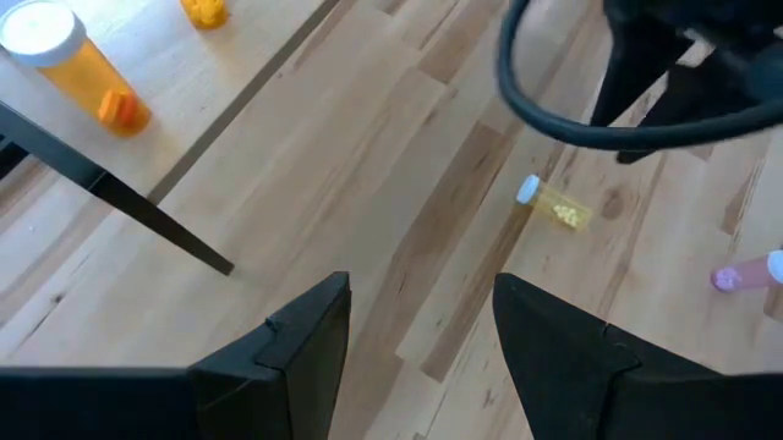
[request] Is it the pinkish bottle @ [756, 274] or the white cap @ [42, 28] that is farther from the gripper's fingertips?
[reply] the pinkish bottle
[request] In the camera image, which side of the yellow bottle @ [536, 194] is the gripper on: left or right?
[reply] left
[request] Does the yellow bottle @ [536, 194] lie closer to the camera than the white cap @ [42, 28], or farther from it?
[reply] farther
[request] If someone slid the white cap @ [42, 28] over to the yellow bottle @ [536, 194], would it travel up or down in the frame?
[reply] down
